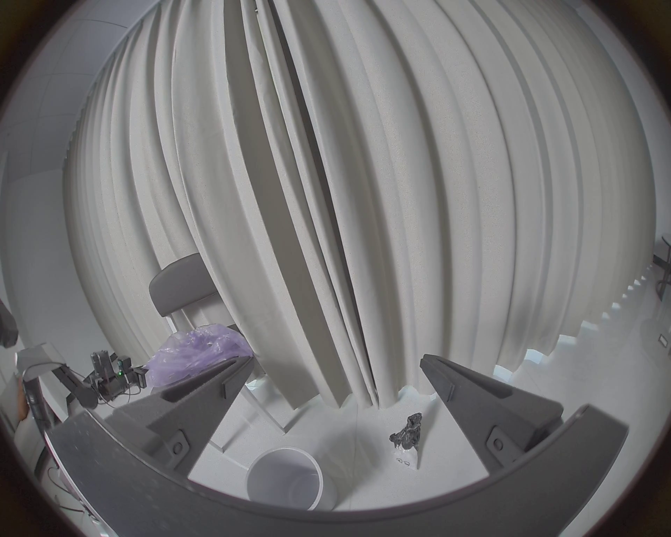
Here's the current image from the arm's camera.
Question: How far is the spot at (300,275) from me, looking through this camera? (in inches)
Answer: Approx. 20.2 inches.

Question: what is distance between the spot at (265,320) and the spot at (300,275)
(in inches)
Answer: Approx. 9.4 inches.

Question: Which sits further from the lens, the spot at (265,320) or the spot at (214,189)?
Answer: The spot at (265,320).

Question: How far are the spot at (297,171) and the spot at (206,314) from each other? (in inches)
Answer: Approx. 32.6 inches.

